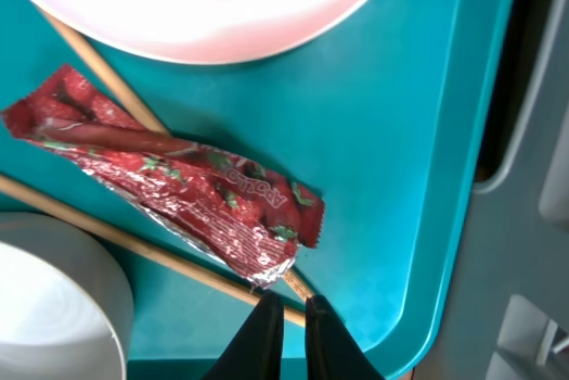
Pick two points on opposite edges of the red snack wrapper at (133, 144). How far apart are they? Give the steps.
Actual size ≈ 13.0 cm
Endpoints: (39, 86), (298, 248)
Size in the image = sqrt((298 - 39)^2 + (248 - 86)^2) = 305 px
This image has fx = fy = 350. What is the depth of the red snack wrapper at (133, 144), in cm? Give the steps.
Depth = focal length * actual size / size in the image = 350 * 13.0 / 305 = 14.9 cm
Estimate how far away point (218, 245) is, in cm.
15.8
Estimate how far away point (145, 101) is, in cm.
15.9
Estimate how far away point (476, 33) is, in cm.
15.6
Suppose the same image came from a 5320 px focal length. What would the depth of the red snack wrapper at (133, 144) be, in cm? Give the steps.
Depth = focal length * actual size / size in the image = 5320 * 13.0 / 305 = 226.8 cm
